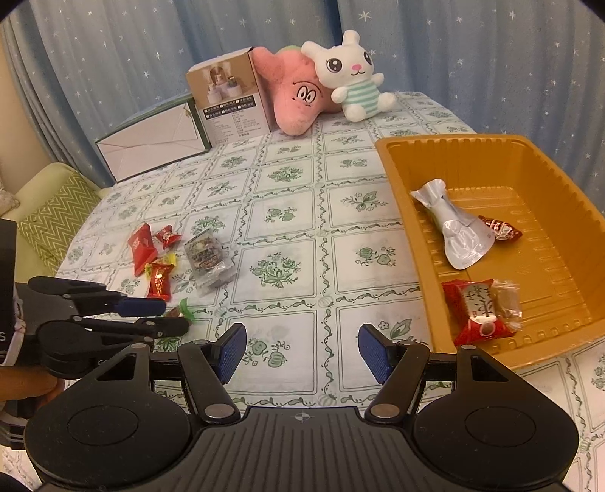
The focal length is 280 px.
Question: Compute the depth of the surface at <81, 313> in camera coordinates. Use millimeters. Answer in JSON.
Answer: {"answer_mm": 186}

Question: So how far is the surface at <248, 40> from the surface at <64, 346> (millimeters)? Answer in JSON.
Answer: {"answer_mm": 841}

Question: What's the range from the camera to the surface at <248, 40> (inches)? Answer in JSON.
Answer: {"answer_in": 24.2}

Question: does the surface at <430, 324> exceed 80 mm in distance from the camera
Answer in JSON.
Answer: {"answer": true}

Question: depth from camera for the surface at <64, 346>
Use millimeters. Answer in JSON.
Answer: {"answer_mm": 124}

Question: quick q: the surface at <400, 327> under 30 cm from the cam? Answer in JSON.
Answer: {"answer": true}

